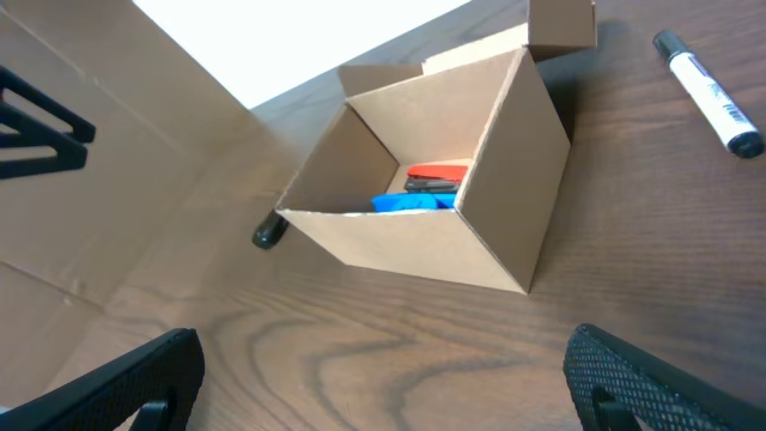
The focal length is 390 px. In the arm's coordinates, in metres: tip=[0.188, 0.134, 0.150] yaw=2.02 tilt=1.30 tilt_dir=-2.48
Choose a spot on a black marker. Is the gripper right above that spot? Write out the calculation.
Black marker: at (735, 129)
Going straight down, the gripper lands: below the image
Gap right in the image ≈ 0.146 m
Gap up in the image ≈ 0.153 m
Image right, in the arm's axes = (cos(yaw), sin(yaw)) = (cos(2.02), sin(2.02)) = (-0.434, 0.901)
Image up, in the arm's axes = (-sin(yaw), cos(yaw)) = (-0.901, -0.434)
Move = gap right · image right + gap up · image up = 0.146 · (-0.434, 0.901) + 0.153 · (-0.901, -0.434) = (-0.201, 0.065) m
New position = tip + move = (0.188, 0.134) + (-0.201, 0.065) = (-0.013, 0.199) m
Distance to move = √((-0.201)² + 0.065²) = 0.211 m
Lined up (within 0.02 m)? 0.211 ≥ 0.02, so no
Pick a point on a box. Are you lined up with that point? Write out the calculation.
Box: at (459, 108)
Going straight down, the gripper lands: below the image
Gap right in the image ≈ 0.007 m
Gap up in the image ≈ 0.250 m
Image right, in the arm's axes = (cos(yaw), sin(yaw)) = (cos(2.02), sin(2.02)) = (-0.434, 0.901)
Image up, in the arm's axes = (-sin(yaw), cos(yaw)) = (-0.901, -0.434)
Move = gap right · image right + gap up · image up = 0.007 · (-0.434, 0.901) + 0.250 · (-0.901, -0.434) = (-0.228, -0.102) m
New position = tip + move = (0.188, 0.134) + (-0.228, -0.102) = (-0.040, 0.032) m
Distance to move = √((-0.228)² + (-0.102)²) = 0.250 m
Lined up (within 0.02 m)? 0.250 ≥ 0.02, so no
